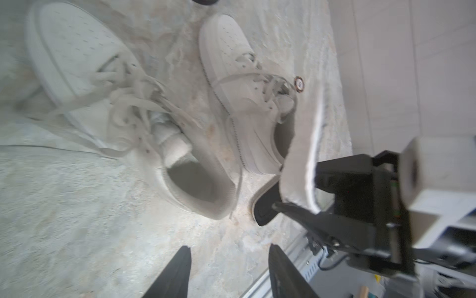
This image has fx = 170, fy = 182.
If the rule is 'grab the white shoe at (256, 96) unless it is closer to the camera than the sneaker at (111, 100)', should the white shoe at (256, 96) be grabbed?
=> Yes
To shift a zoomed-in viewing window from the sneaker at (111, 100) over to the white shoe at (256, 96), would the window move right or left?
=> Right
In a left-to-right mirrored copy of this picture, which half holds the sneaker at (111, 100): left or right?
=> Right
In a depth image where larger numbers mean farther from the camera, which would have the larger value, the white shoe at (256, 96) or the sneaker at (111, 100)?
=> The white shoe
